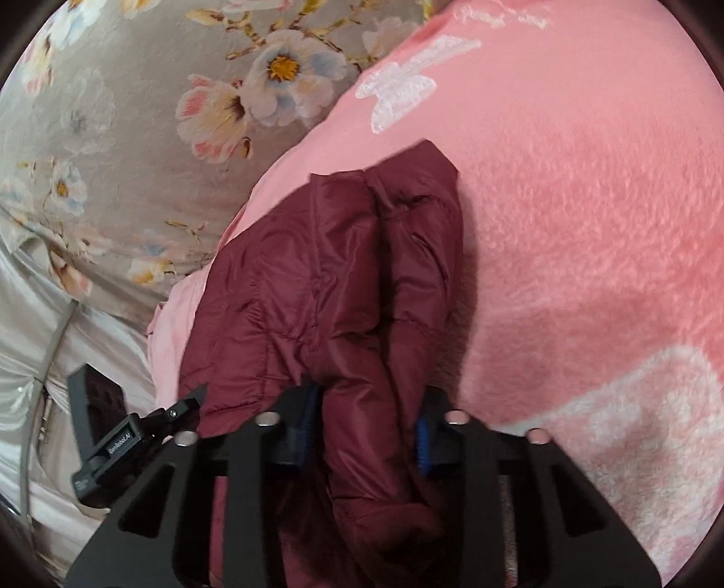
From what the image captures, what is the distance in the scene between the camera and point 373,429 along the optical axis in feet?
0.264

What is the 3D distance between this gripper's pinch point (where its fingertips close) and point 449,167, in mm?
119

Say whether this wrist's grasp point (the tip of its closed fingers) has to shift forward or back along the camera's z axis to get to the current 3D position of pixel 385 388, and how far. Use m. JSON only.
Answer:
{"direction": "back", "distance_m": 0.038}

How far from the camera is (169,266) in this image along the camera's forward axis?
2.397ft

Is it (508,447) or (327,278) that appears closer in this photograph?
(508,447)

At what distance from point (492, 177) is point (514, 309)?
0.302ft

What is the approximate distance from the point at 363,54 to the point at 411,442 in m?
0.634

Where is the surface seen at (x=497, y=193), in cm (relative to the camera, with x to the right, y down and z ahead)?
(8.4, -6.1, 14.8)

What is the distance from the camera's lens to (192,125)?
1.365ft

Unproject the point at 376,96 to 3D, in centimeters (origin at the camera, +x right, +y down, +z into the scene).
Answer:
(2.5, -32.5, 37.5)

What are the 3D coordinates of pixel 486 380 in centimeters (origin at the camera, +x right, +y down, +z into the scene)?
(5.7, 3.9, 11.3)

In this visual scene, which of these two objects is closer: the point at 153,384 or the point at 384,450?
the point at 384,450

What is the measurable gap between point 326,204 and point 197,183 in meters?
0.598

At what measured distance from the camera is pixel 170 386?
59.5cm

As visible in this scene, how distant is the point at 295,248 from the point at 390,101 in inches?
12.72

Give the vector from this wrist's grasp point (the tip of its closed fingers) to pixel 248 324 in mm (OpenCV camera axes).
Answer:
(-62, -20, 11)

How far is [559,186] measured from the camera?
117 millimetres

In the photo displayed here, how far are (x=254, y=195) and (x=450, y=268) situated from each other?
0.577 metres

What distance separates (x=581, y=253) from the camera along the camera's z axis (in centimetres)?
9.8

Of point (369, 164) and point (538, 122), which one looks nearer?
point (538, 122)

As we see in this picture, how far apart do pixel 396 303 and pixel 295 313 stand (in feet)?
0.156

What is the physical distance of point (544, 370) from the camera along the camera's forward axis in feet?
0.310

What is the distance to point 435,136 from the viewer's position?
0.222 m

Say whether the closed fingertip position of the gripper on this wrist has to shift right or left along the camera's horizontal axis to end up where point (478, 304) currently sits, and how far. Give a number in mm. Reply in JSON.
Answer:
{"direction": "right", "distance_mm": 58}

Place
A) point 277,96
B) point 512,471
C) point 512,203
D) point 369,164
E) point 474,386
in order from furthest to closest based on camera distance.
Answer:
1. point 277,96
2. point 369,164
3. point 512,203
4. point 474,386
5. point 512,471

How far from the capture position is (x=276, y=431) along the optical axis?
0.071 m

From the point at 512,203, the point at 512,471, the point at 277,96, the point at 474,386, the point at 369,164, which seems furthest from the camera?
the point at 277,96
